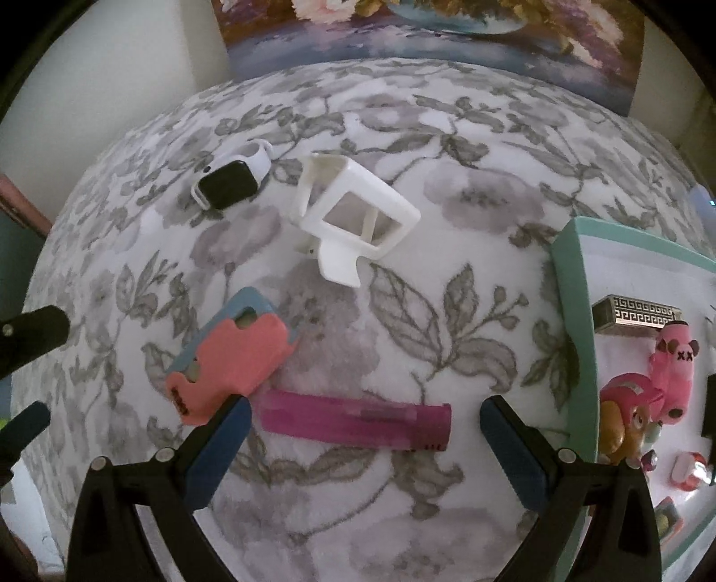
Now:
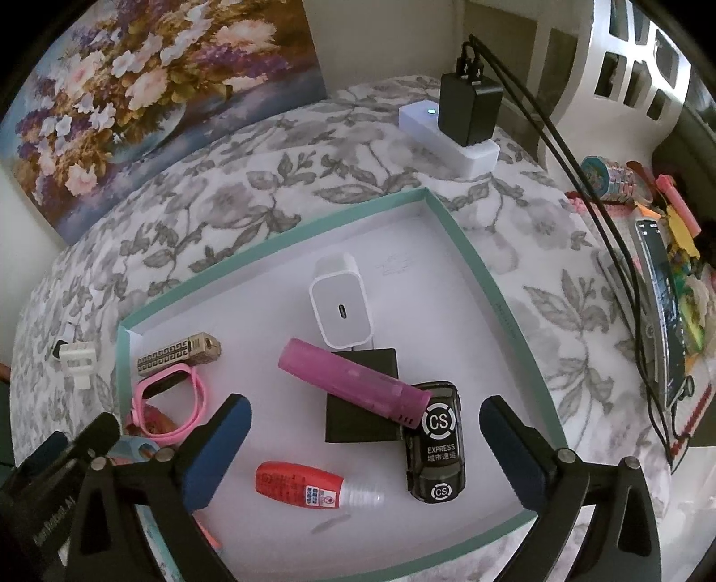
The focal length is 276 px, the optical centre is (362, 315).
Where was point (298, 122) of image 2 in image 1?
[622, 128]
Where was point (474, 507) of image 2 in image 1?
out of view
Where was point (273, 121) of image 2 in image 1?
[594, 106]
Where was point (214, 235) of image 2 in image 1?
[621, 193]
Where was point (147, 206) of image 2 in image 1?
[464, 83]
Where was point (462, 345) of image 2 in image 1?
out of view
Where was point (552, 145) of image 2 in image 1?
out of view
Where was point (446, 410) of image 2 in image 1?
out of view
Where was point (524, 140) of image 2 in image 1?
out of view
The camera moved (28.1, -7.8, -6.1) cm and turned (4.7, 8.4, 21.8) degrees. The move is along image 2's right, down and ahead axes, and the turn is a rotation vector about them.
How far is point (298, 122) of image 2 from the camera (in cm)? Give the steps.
Match in image 1: (622, 128)
Lens distortion: too large to triangulate
Estimated depth ≈ 29.0 cm
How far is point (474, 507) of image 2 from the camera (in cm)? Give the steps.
Match in image 1: out of view, so can't triangulate
Estimated depth ≈ 13.1 cm
